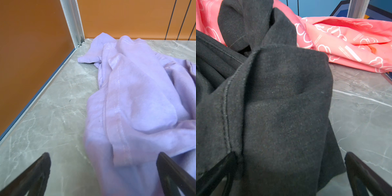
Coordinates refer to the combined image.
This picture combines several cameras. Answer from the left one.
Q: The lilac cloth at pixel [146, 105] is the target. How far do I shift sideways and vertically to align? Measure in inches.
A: 2.1 inches to the right and 0.6 inches up.
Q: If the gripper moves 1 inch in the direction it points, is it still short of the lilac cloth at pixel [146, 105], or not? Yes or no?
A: Yes.
